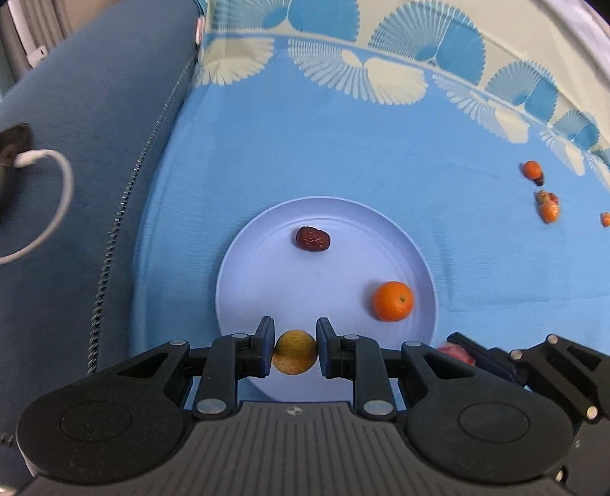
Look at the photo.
Distance of the surface at column 500, row 135 relative to the yellow-brown round fruit at column 294, row 351, in centimeters?
Answer: About 57.8 cm.
what depth is the small orange at column 393, row 301 at
Answer in centimeters.
Answer: 23.2 cm from the camera.
Can you tell how far the blue cushion at column 76, row 152 is from the camera, in centimeters?
Answer: Depth: 15.8 cm.
I need to know which is nearer the camera, the surface at column 353, row 324 or the yellow-brown round fruit at column 294, row 351.
Answer: Looks like the yellow-brown round fruit at column 294, row 351.
For this image, determine the depth of the fan-patterned backrest at column 381, row 45. Answer in centimeters.
Answer: Around 42.3 cm.
How far back from the lens is the light blue plate at column 266, row 275, in centimeters?
Answer: About 25.4 cm from the camera.
Estimate depth: the dark red date at column 313, row 239. Answer in centimeters.
Answer: Depth: 26.3 cm.
Answer this for the image: the surface at column 116, row 148 closer to the camera than the surface at column 177, row 210?
Answer: Yes
